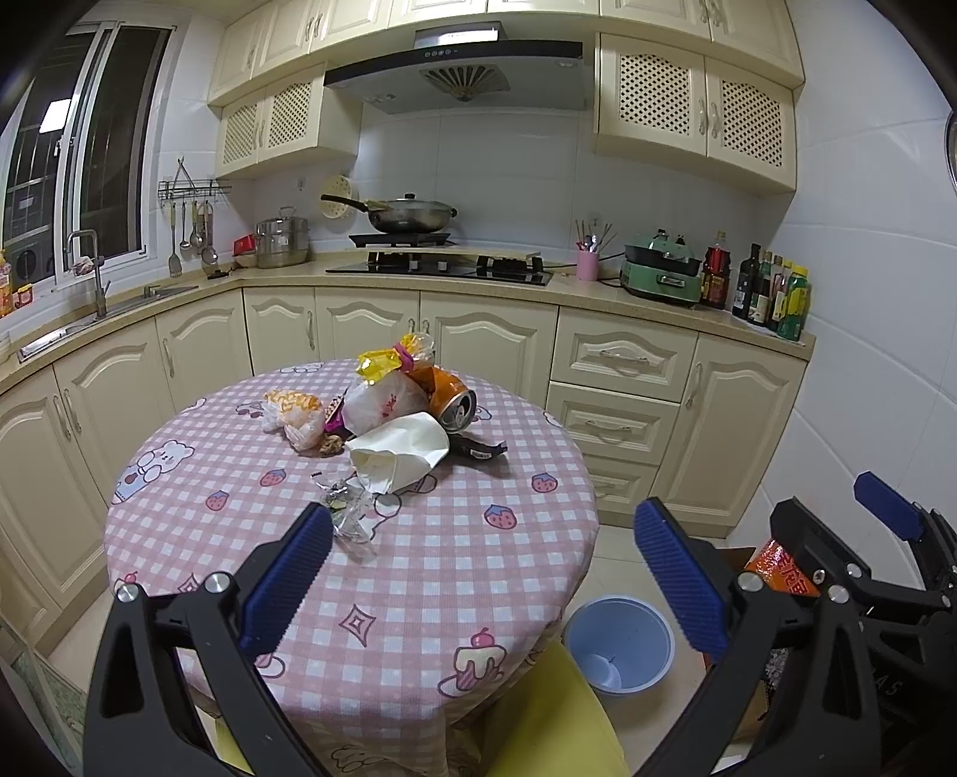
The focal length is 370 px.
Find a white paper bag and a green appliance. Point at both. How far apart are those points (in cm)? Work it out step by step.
White paper bag: pixel (390, 457), depth ≈ 32.1 cm
Green appliance: pixel (659, 268), depth ≈ 94.8 cm
Offset in the image plane ≈ 74.7 cm
Depth offset = 94.8 - 32.1 = 62.7 cm
Total distance = sqrt(offset in the image plane^2 + depth offset^2) = sqrt(74.7^2 + 62.7^2) = 97.5 cm
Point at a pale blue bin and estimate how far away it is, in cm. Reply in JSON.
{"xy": [619, 641], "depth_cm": 71.8}
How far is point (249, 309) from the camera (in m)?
1.232
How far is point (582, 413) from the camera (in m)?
1.072
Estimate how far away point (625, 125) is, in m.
0.882
